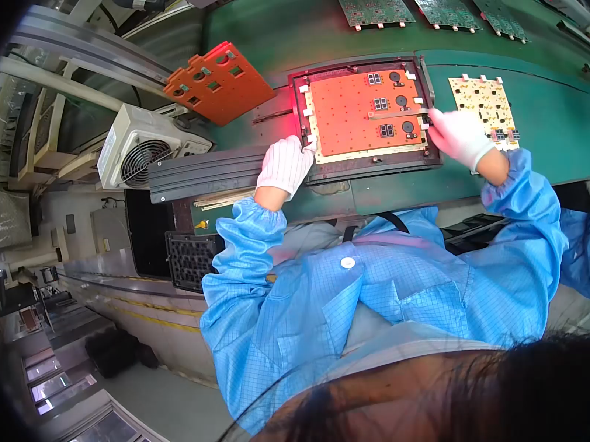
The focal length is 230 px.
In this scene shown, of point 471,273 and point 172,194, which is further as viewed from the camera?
point 172,194

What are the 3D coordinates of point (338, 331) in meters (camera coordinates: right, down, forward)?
(0.042, 0.113, 0.208)

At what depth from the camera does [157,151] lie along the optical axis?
1.210 ft

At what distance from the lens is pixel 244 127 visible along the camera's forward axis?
1.633ft

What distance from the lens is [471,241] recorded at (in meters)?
0.688

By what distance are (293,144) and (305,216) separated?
164 millimetres

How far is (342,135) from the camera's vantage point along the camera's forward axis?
38.3 centimetres

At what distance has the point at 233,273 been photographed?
336 mm

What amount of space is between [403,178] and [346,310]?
0.290 metres

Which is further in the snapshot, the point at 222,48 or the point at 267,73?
the point at 267,73

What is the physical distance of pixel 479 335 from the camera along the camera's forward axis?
0.144 m

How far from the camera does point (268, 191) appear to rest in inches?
13.78

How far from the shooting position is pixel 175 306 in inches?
74.34

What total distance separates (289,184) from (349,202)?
0.144 m

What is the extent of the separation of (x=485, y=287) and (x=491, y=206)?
147 mm

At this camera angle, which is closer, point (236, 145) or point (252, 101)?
point (252, 101)

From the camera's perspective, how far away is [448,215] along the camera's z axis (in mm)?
1031

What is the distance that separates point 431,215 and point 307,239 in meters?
0.339

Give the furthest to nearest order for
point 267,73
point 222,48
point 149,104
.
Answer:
1. point 267,73
2. point 149,104
3. point 222,48

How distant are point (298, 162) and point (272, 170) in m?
0.046

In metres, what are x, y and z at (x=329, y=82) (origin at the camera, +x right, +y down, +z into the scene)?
(0.062, -0.267, 0.375)

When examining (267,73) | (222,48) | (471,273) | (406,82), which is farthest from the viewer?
(267,73)

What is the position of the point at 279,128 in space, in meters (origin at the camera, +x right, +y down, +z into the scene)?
(-0.035, -0.200, 0.464)
